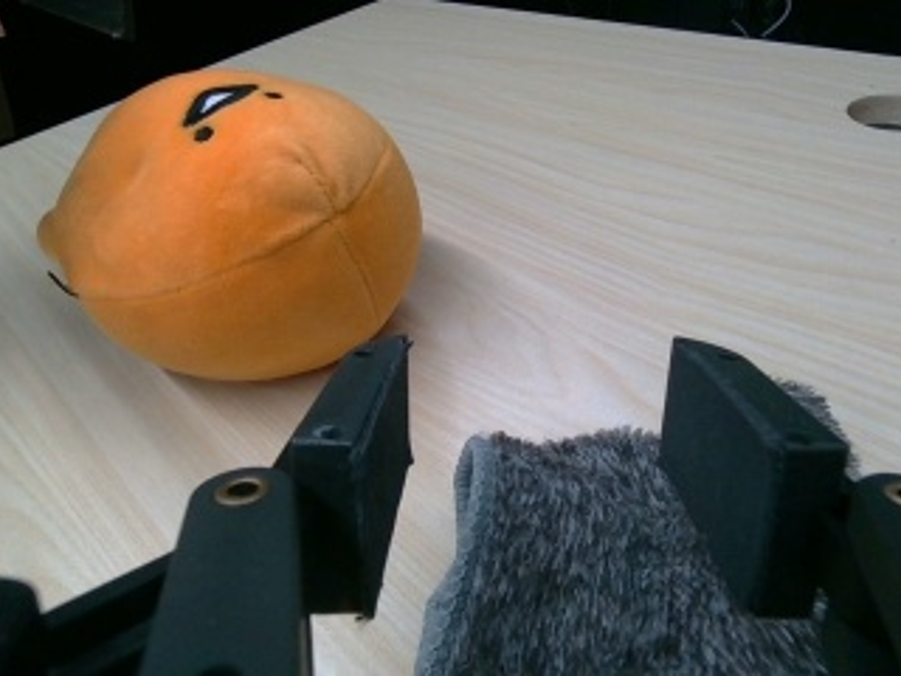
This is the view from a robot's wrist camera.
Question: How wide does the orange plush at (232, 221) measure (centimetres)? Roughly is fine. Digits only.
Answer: 12

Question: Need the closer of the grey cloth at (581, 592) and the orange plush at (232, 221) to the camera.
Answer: grey cloth

